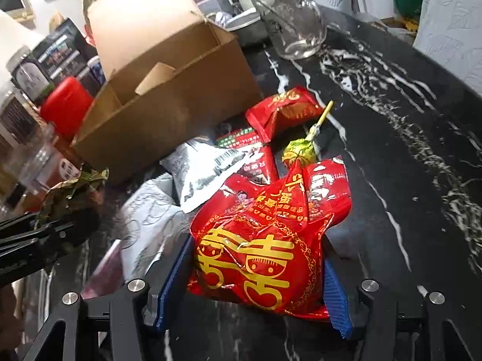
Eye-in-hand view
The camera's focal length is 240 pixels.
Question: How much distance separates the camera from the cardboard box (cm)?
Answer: The camera is 22.3 cm from the cardboard box.

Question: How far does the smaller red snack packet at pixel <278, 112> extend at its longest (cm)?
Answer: around 6.6 cm

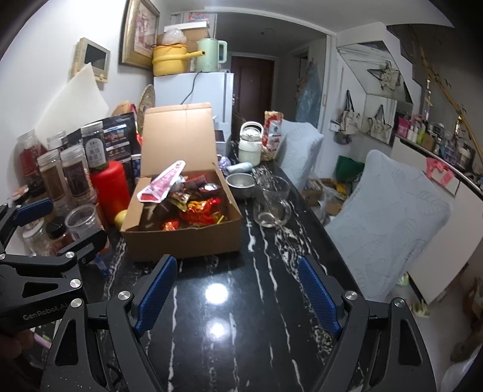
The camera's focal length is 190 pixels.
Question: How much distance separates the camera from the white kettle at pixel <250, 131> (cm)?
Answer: The camera is 73.5 cm from the white kettle at pixel <250, 131>.

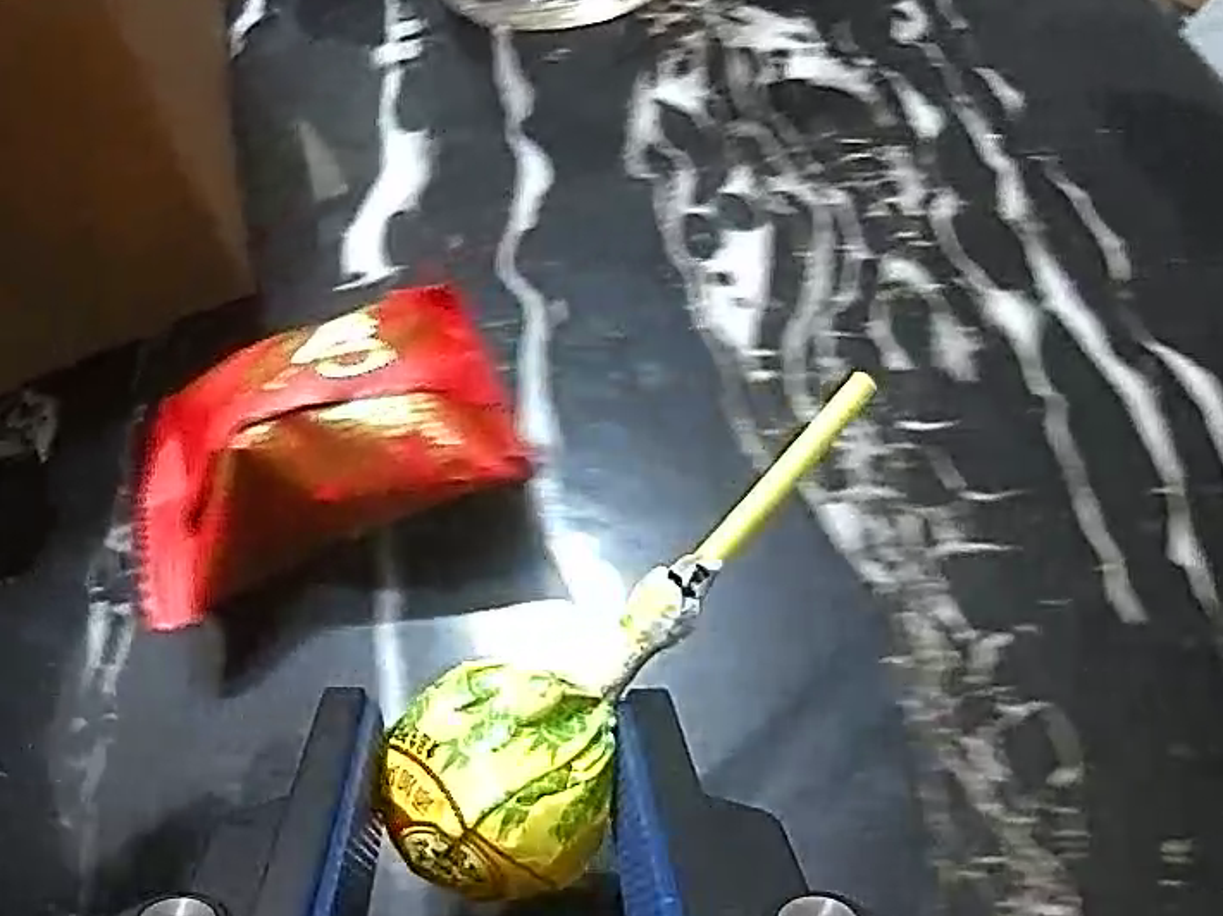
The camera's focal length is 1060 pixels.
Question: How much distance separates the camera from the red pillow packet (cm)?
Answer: The camera is 16.2 cm from the red pillow packet.

